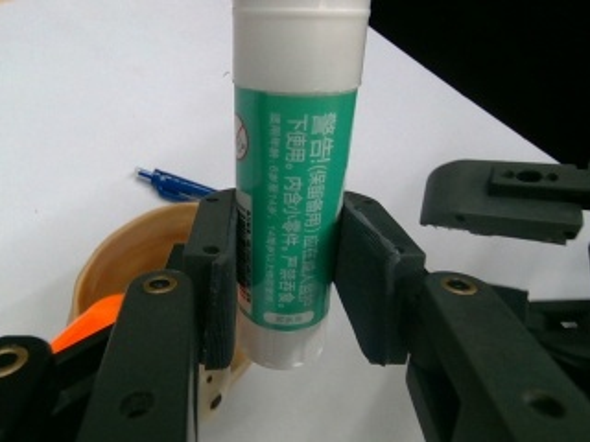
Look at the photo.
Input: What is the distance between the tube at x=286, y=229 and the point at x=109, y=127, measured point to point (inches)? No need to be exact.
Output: 9 inches
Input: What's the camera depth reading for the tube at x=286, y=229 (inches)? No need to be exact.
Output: 3 inches
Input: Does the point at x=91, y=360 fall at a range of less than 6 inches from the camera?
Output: Yes
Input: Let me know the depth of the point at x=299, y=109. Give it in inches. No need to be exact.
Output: 3 inches
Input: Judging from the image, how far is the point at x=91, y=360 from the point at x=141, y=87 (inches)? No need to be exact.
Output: 11 inches
